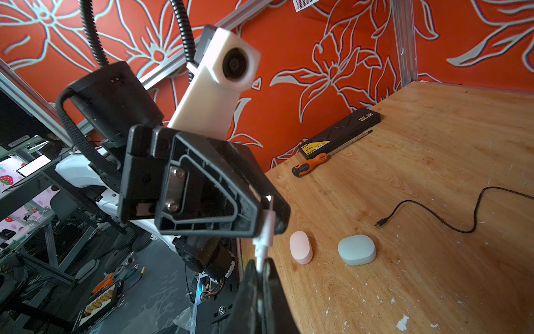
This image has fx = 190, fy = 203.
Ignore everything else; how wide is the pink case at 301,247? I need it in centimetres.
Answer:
About 4.2 cm.
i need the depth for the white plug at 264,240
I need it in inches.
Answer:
It's roughly 3.7 in from the lens.
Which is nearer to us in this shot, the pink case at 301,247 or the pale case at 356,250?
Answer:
Pretty sure it's the pale case.
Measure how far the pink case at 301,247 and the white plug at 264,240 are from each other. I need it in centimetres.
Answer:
Estimated: 31.5 cm.
